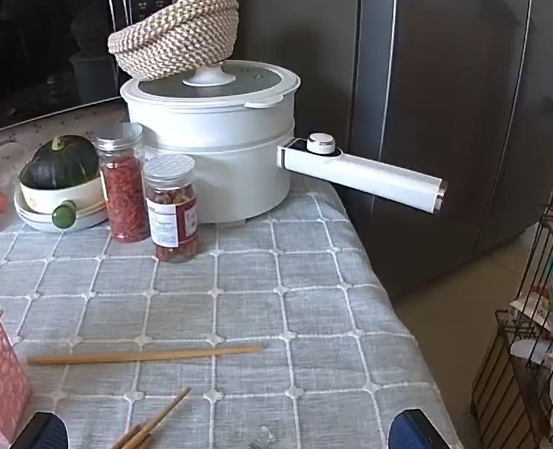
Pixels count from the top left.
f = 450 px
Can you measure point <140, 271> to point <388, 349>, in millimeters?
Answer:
around 294 millimeters
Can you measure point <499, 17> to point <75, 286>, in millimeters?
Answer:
around 805 millimeters
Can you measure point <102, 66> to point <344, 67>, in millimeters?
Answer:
around 386 millimeters
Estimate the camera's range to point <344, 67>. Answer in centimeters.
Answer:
around 66.8 centimeters
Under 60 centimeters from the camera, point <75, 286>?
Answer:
yes
